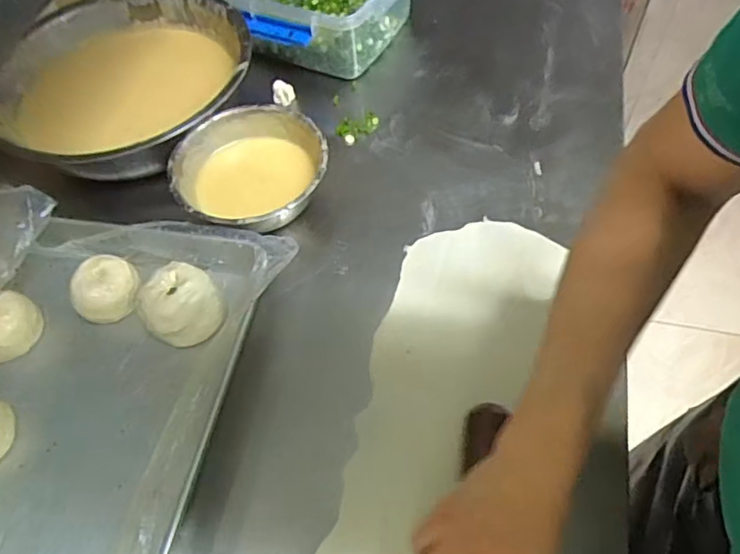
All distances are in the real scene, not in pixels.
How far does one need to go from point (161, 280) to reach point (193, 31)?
0.42 meters

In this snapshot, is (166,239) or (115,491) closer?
(115,491)

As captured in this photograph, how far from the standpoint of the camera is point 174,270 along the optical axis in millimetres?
531

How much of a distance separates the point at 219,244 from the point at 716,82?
0.44m

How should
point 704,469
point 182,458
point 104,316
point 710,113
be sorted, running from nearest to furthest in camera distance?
point 710,113 → point 704,469 → point 182,458 → point 104,316

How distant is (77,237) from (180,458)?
28.0 cm

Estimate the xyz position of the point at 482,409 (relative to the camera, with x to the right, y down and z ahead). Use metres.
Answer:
(0.090, 0.106, 0.440)

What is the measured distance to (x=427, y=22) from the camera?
2.638 feet

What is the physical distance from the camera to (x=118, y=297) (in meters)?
0.54

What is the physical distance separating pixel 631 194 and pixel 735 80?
9.1 centimetres

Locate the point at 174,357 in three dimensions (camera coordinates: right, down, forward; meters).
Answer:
(-0.192, 0.079, 0.543)

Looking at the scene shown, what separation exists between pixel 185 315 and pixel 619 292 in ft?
1.22

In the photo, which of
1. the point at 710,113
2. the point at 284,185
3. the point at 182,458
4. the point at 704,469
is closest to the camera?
the point at 710,113

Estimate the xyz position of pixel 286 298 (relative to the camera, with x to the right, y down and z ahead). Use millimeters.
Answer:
(-85, 22, 568)

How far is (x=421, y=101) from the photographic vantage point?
0.73 meters

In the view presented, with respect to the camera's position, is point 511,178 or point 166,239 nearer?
point 166,239

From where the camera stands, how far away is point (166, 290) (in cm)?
52.1

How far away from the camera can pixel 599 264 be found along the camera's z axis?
361mm

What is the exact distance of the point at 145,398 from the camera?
1.762 feet

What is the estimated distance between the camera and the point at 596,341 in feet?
1.19

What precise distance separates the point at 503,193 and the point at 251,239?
287 millimetres

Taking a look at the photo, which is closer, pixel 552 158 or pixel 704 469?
pixel 704 469

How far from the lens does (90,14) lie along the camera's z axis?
745mm
